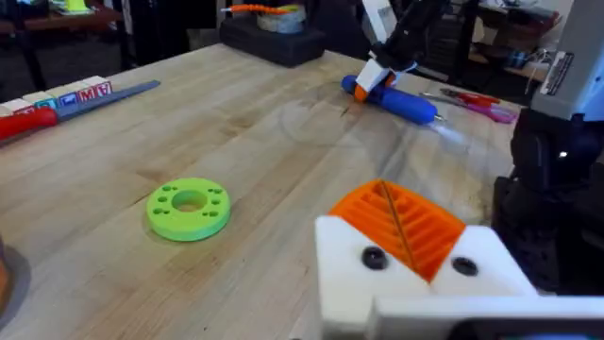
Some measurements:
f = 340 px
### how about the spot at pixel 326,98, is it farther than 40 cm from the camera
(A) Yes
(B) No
A

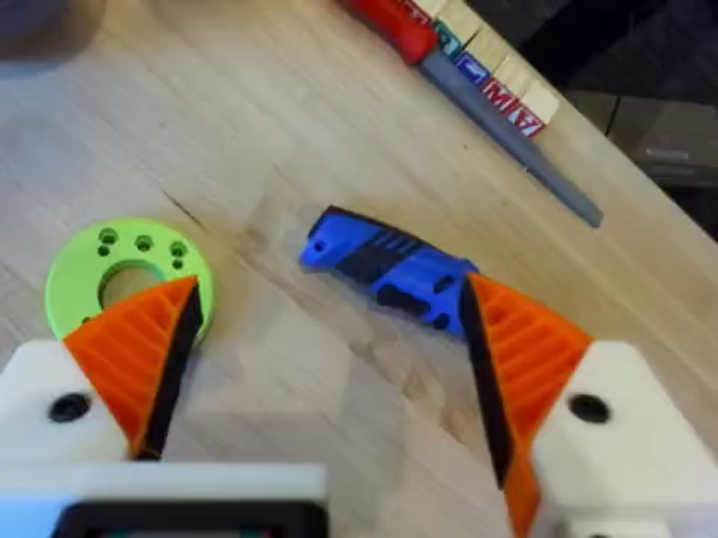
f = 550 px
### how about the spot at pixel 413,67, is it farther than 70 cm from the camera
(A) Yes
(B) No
B

